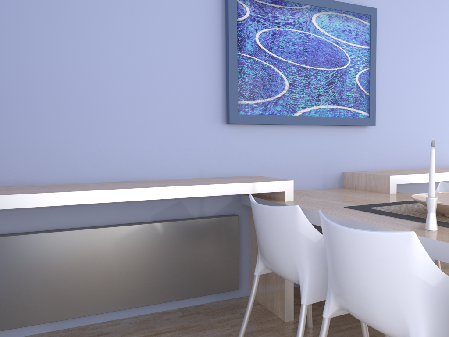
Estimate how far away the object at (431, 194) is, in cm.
146.3
